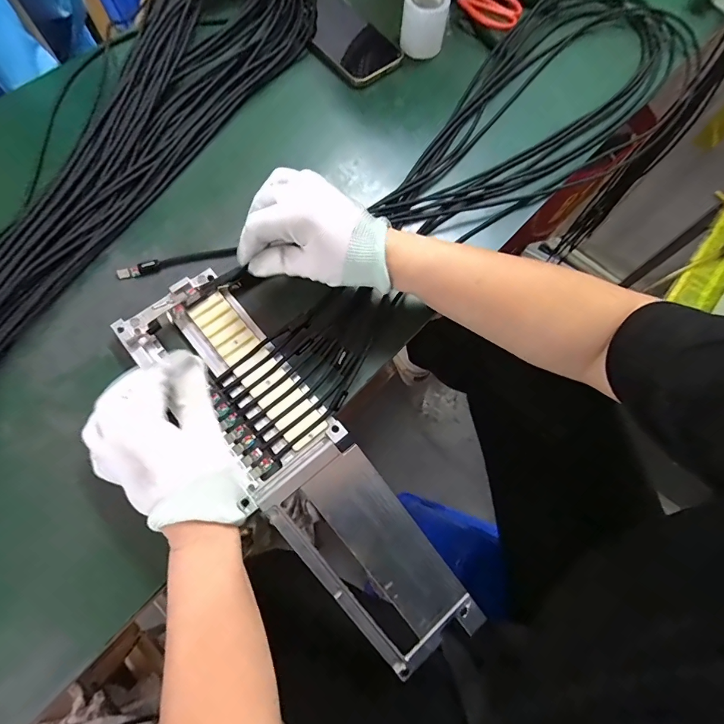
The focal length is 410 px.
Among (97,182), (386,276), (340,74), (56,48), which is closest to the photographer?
(386,276)

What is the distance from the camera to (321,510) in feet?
1.071

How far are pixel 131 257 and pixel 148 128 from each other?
150mm

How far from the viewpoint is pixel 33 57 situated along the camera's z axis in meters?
0.480

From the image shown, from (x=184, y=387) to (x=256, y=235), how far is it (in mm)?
124

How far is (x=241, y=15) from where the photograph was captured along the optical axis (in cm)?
48.8

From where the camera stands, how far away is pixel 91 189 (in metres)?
0.407

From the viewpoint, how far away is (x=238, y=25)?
483 millimetres

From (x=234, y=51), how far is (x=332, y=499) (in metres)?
0.509

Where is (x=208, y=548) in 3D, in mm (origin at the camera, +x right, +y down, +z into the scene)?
(-101, 124, 272)

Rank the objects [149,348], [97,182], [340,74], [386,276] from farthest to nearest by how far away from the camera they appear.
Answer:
[340,74]
[97,182]
[149,348]
[386,276]

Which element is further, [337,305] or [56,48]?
[56,48]

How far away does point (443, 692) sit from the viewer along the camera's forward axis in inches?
15.84

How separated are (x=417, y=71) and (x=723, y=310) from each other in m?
0.557

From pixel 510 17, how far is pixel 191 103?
400 millimetres

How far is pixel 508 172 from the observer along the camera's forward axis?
43.2cm

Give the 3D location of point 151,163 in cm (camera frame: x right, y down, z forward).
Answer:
(-21.8, -20.6, 42.6)

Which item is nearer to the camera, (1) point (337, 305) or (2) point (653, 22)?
(1) point (337, 305)

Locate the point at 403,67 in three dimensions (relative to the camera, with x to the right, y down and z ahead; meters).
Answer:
(0.050, -0.350, 0.489)

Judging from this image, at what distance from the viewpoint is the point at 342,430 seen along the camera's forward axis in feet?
1.086

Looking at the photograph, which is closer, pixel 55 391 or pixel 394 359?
pixel 55 391

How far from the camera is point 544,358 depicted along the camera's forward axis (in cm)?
36.4

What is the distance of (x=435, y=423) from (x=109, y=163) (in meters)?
0.936
